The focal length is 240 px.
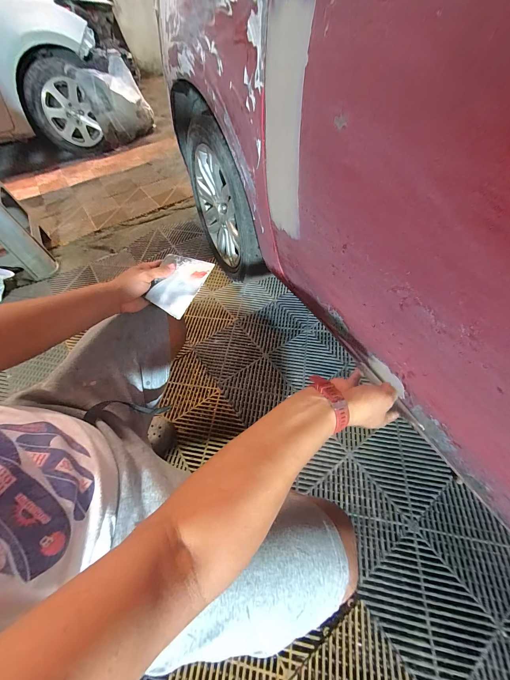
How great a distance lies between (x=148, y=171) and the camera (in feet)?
6.112

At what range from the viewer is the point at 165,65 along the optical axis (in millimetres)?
697

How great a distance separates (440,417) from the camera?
13.86 inches

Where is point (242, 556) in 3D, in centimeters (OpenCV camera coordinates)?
(-1.2, 20.2, 22.7)

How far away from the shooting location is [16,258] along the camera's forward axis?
1068mm

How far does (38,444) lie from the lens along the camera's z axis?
29.6 cm

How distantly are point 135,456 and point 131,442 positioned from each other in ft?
0.090

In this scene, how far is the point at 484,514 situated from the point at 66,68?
10.451 feet

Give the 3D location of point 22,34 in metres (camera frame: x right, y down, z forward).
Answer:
(-1.487, -1.953, 1.562)

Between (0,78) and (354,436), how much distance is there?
286.9 cm

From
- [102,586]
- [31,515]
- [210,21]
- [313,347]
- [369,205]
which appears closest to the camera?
[102,586]

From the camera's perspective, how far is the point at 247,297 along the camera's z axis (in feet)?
3.470

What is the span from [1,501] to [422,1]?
58.7cm

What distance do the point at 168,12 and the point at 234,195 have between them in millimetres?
437

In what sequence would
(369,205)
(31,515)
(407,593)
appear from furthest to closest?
(407,593) → (369,205) → (31,515)

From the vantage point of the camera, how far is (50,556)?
9.17 inches

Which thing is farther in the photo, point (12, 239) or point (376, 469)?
point (12, 239)

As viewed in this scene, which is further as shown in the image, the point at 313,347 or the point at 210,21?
the point at 313,347

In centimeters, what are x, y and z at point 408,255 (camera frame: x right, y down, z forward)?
(18.8, -10.3, 29.8)

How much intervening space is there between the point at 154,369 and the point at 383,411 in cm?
40.9

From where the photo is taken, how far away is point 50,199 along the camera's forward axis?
167.2cm

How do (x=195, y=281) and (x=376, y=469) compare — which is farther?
(x=376, y=469)

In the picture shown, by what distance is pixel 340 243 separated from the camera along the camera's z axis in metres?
0.403
